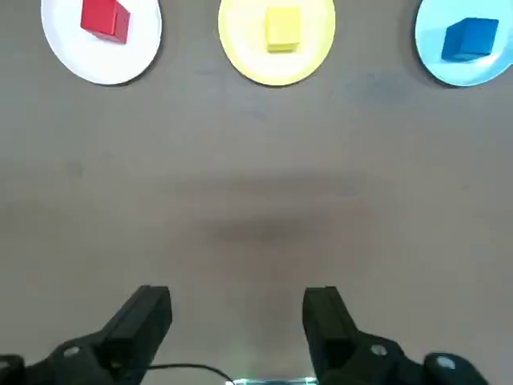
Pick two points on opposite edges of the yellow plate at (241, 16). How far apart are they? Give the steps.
Real span ≈ 17.8 cm
Opposite edges: (221, 42), (332, 42)
Apparent span = 332 - 221 = 111 px
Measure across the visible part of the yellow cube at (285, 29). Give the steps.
Real span ≈ 5.0 cm
Opposite edges: (265, 29), (300, 29)
Apparent span = 300 - 265 = 35 px
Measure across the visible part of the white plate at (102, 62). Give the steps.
Real span ≈ 17.6 cm
Opposite edges: (48, 42), (159, 42)
Apparent span = 159 - 48 = 111 px
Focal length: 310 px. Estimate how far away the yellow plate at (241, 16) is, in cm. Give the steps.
Depth = focal length * real span / apparent span = 310 * 17.8 / 111 = 49.7 cm
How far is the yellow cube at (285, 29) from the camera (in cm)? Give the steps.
Depth = focal length * real span / apparent span = 310 * 5.0 / 35 = 44.3 cm
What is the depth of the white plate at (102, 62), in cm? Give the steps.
Depth = focal length * real span / apparent span = 310 * 17.6 / 111 = 49.2 cm
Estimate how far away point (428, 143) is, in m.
0.55
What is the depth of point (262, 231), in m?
0.58
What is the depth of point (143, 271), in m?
0.60
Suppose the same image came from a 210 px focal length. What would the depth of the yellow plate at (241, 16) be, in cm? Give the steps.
Depth = focal length * real span / apparent span = 210 * 17.8 / 111 = 33.7 cm
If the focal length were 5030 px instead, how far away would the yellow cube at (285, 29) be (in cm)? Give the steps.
Depth = focal length * real span / apparent span = 5030 * 5.0 / 35 = 718.6 cm
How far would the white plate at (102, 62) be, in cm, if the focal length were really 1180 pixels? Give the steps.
Depth = focal length * real span / apparent span = 1180 * 17.6 / 111 = 187.1 cm
